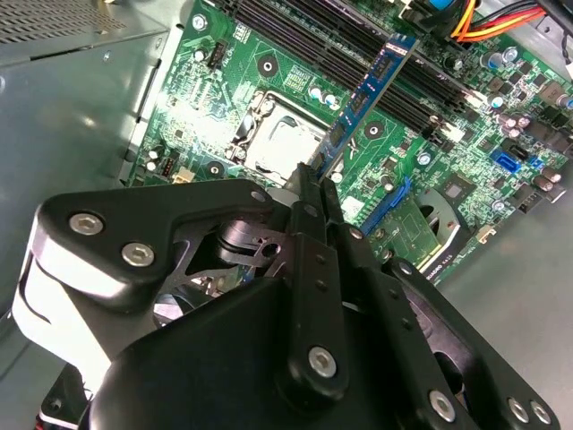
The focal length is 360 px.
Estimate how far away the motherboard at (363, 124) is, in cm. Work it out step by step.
True size ≈ 25.2 cm
Endpoints: (172, 64), (564, 189)
Size in the image = √((564 - 172)² + (189 - 64)²) = 411 px
Depth = focal length · true size / size in the image = 360 · 25.2 / 411 = 22.1 cm
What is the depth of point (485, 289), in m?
0.24
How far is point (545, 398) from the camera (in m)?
0.17
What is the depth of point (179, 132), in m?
0.23
